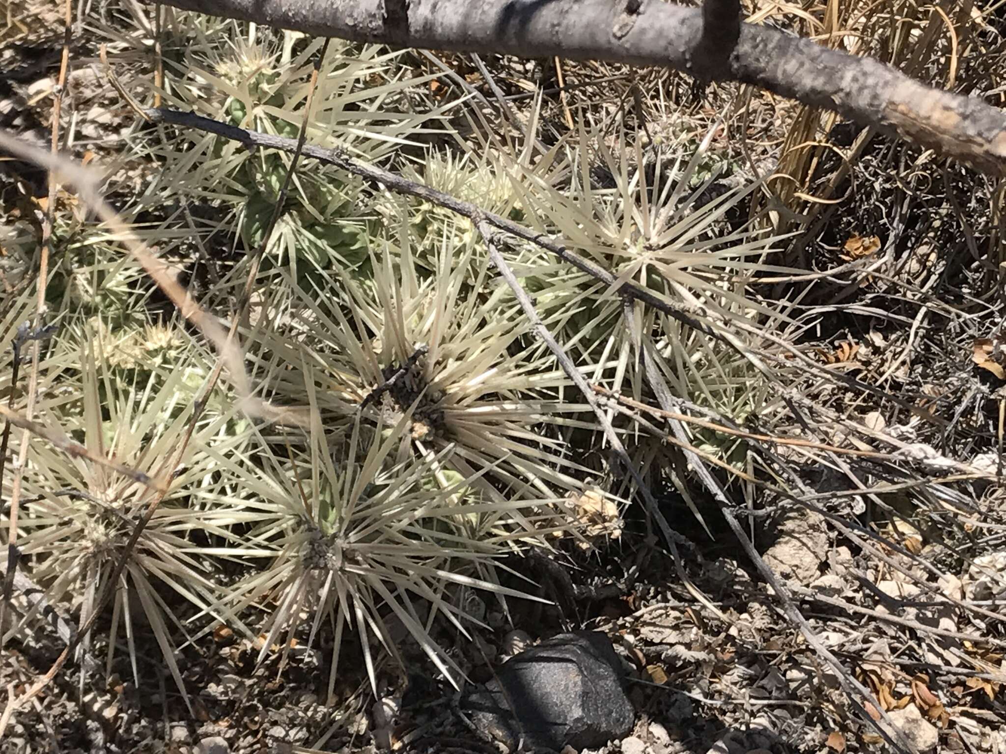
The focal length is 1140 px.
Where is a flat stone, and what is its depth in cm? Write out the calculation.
Location: (799, 547)
Endpoints: (786, 580), (812, 512)
Span in pixels = sqrt((812 - 786)^2 + (580 - 512)^2) = 73 px
Physical span ≈ 2.4 cm
Depth = focal length * physical span / span in pixels = 1140 * 2.4 / 73 = 37.5 cm
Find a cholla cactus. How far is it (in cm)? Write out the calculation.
Location: (115, 503)
Endpoints: (88, 328), (136, 678)
Span in pixels = sqrt((136 - 88)^2 + (678 - 328)^2) = 353 px
Physical span ≈ 9.0 cm
Depth = focal length * physical span / span in pixels = 1140 * 9.0 / 353 = 29.1 cm
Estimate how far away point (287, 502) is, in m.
0.289
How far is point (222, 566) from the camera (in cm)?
31.6
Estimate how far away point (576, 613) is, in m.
0.352
